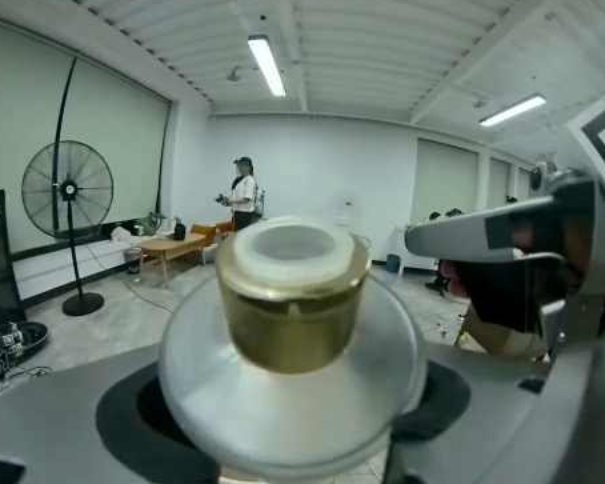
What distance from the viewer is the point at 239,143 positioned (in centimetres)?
345.4

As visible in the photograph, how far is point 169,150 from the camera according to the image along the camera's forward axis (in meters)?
2.590

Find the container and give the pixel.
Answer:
(292, 358)

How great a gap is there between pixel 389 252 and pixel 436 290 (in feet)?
3.729

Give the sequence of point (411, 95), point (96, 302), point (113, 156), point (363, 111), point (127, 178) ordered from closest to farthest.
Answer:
1. point (96, 302)
2. point (113, 156)
3. point (127, 178)
4. point (411, 95)
5. point (363, 111)

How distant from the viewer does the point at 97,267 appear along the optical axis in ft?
5.238

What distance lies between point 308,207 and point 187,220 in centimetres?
218.6

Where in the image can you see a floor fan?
(67, 196)

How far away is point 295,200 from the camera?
361.7 cm

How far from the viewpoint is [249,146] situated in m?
3.458

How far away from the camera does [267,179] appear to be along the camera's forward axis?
11.704ft

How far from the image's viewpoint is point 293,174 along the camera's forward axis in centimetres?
352.6

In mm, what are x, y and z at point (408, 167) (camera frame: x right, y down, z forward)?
(1939, -1331, 3369)

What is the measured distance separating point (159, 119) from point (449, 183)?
5232 mm

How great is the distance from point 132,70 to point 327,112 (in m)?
2.976

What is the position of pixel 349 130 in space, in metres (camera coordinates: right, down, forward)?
(0.876, -1.989, 3.317)

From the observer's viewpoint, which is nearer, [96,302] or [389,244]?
[96,302]

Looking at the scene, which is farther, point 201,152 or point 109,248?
point 201,152

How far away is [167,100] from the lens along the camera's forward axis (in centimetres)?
237.2
